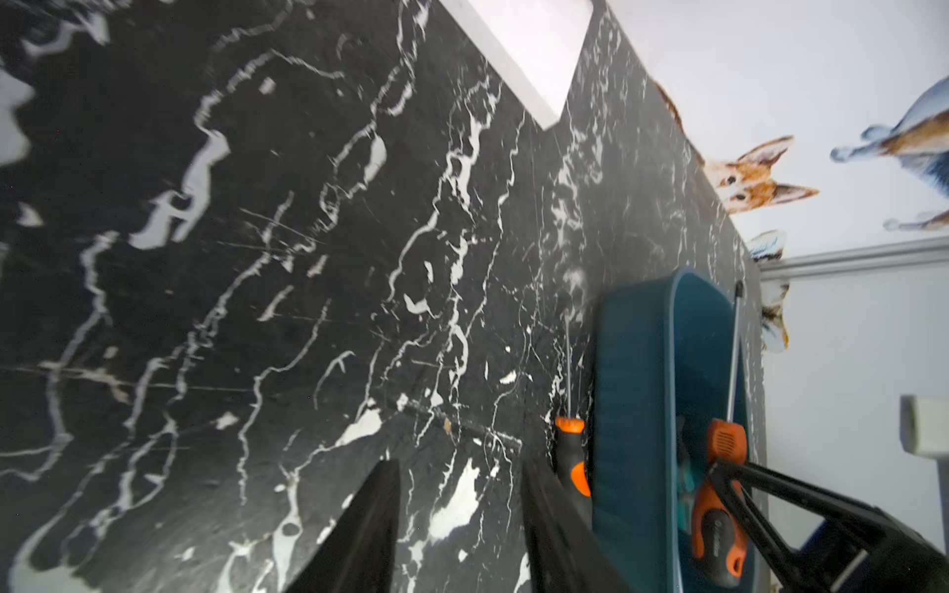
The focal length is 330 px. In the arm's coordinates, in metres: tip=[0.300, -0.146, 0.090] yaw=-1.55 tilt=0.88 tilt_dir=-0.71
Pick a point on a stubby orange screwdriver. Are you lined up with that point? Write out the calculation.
Stubby orange screwdriver: pixel (719, 538)
Going straight down, the gripper lands at: (357, 423)
Offset right in the picture ≈ 0.245 m
Offset up in the picture ≈ -0.098 m
Picture right, in the arm's axes = (cos(yaw), sin(yaw)) = (cos(-1.55), sin(-1.55)) = (0.021, -1.000)
Picture up, in the arm's axes = (-sin(yaw), cos(yaw)) = (1.000, 0.021)
Move = offset right * picture right + offset up * picture up = 0.245 * (0.021, -1.000) + (-0.098) * (1.000, 0.021) = (-0.093, -0.247) m
New position = tip + move = (0.300, -0.146) + (-0.093, -0.247) = (0.207, -0.393) m
Distance to move = sqrt((-0.093)^2 + (-0.247)^2) = 0.264 m
Lined up (within 0.02 m)? 0.264 >= 0.02, so no
